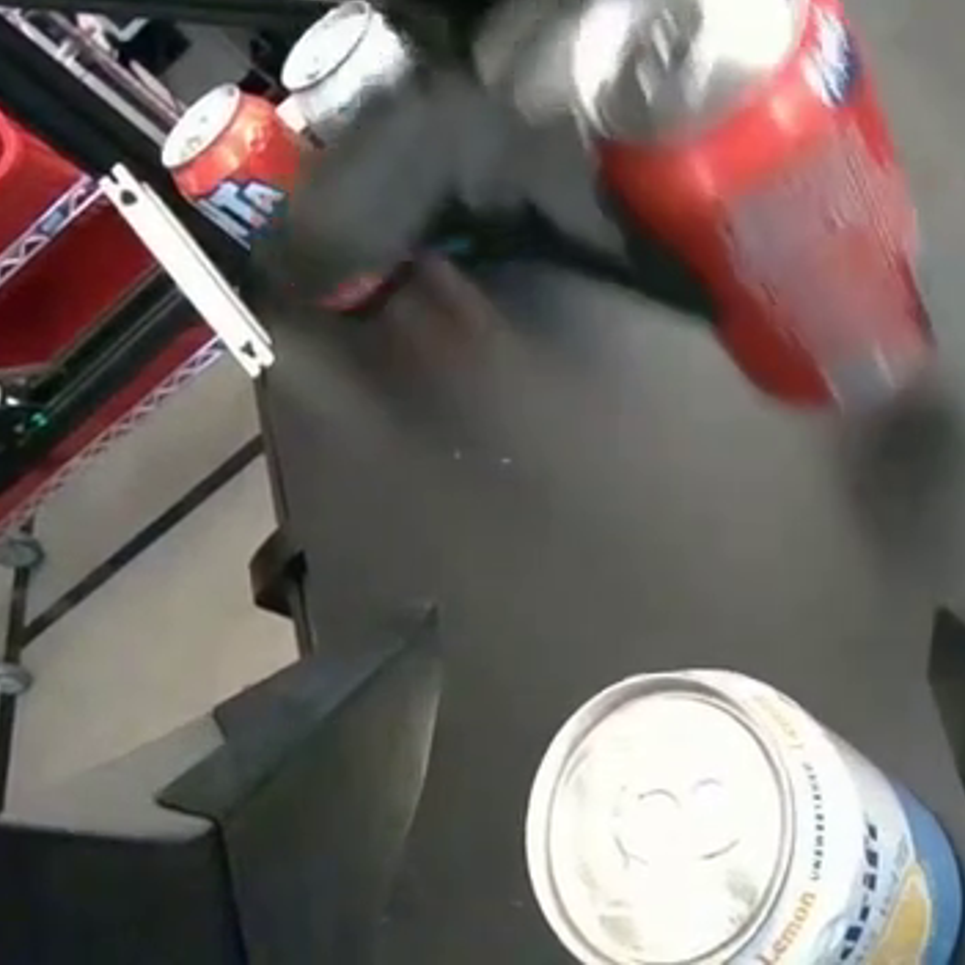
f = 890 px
Should the end effector go left or right so it's aligned with the blue-and-silver can near (727,834)?
=> right
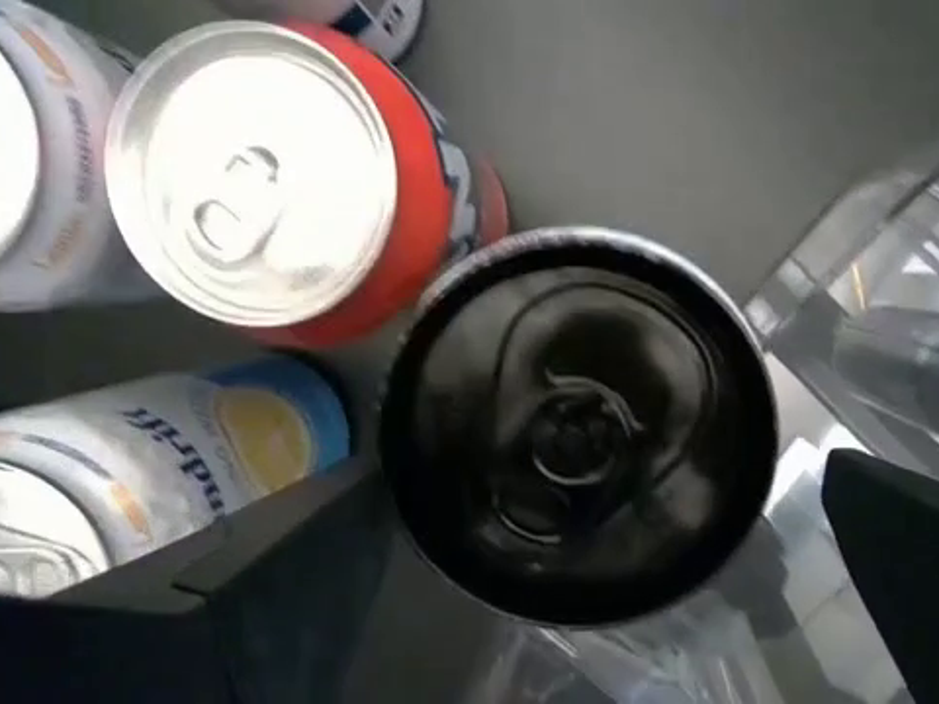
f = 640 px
Should the end effector go left or right so it's aligned with the red can near (300,186)?
=> left
